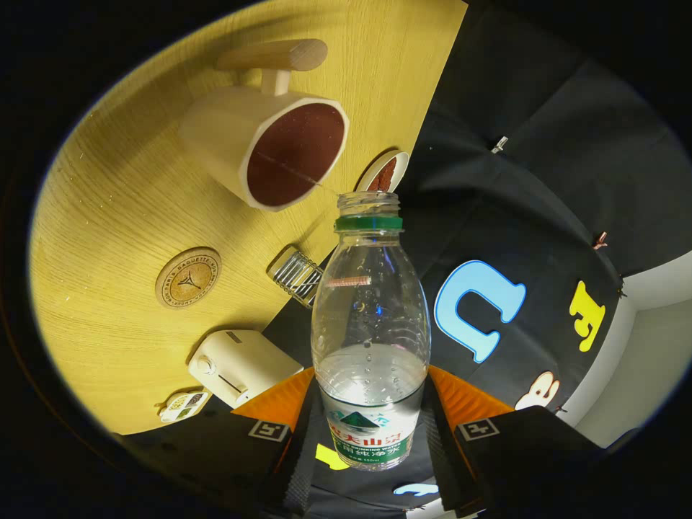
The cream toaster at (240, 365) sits 298 mm from the camera.
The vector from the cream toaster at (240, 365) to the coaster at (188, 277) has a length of 171 mm.
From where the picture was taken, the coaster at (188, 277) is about 235 mm away.
